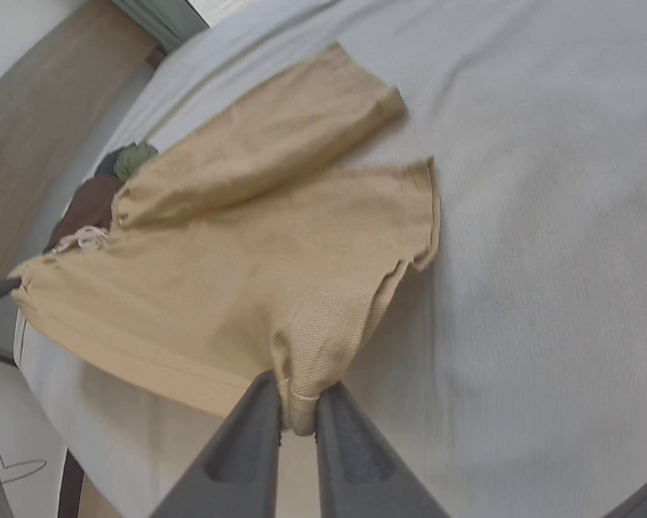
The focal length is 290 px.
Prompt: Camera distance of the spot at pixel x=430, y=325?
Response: Estimated at 181 millimeters.

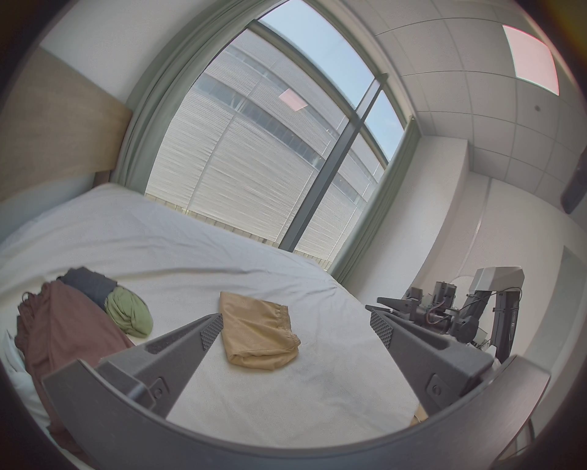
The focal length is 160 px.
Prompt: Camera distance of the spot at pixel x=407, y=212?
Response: Estimated at 1841 millimeters.

